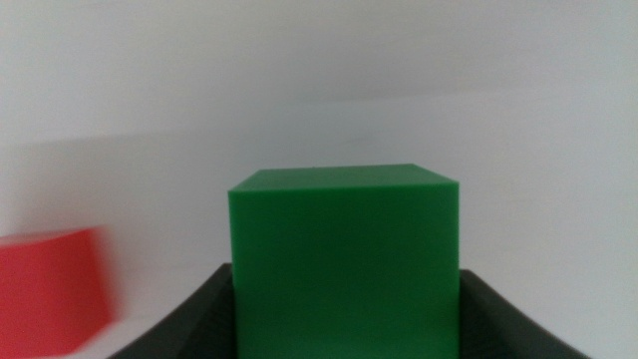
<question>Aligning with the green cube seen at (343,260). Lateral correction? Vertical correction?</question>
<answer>Correction is 0.0 in to the left and 0.4 in up.</answer>
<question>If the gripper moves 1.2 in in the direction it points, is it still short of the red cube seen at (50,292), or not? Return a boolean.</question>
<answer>true</answer>
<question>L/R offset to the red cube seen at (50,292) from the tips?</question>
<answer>I'd say 4.7 in to the left.</answer>
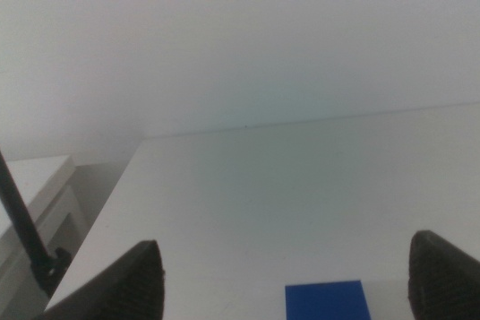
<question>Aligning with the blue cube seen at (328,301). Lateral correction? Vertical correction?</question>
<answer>Correction is 1.1 in to the right and 4.1 in down.</answer>
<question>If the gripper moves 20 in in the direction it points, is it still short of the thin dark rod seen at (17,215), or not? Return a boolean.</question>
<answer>false</answer>
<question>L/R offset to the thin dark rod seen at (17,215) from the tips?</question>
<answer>I'd say 11.4 in to the left.</answer>
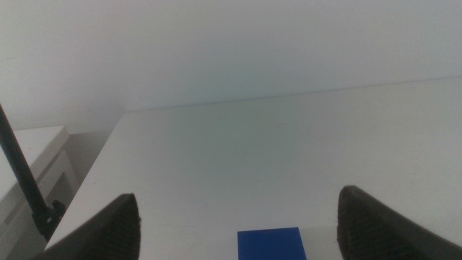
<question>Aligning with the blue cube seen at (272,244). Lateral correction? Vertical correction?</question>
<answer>Correction is 1.1 in to the right and 4.0 in down.</answer>
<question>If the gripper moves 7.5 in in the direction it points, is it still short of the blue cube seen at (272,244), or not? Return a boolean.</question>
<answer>false</answer>
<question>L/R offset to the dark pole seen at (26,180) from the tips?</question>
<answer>I'd say 11.3 in to the left.</answer>
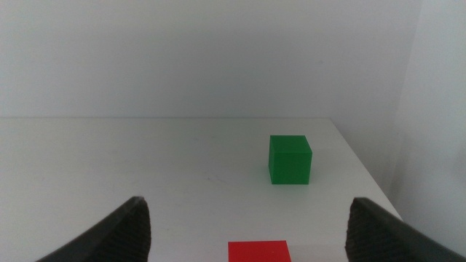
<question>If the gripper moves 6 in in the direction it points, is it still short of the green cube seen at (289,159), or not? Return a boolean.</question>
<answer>true</answer>
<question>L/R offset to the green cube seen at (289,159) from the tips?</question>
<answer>I'd say 2.6 in to the right.</answer>
